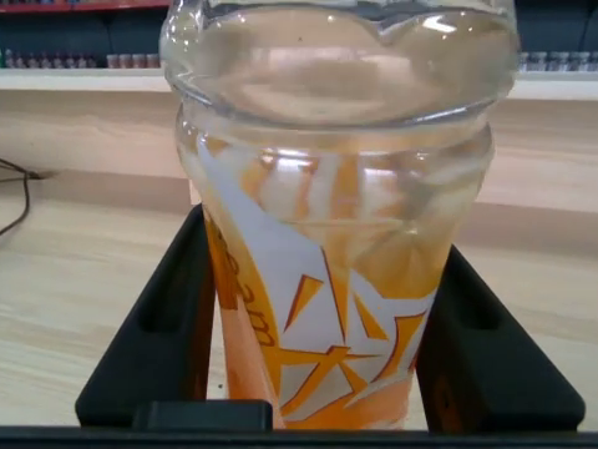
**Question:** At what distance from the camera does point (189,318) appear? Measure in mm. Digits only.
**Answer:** 81

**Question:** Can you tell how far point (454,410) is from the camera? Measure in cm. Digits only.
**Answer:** 7.6

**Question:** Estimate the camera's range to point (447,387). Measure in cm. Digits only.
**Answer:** 8.0

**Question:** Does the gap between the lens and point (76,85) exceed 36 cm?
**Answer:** Yes

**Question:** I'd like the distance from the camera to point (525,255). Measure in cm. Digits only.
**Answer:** 45.6

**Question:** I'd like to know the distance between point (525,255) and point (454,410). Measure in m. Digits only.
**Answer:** 0.437

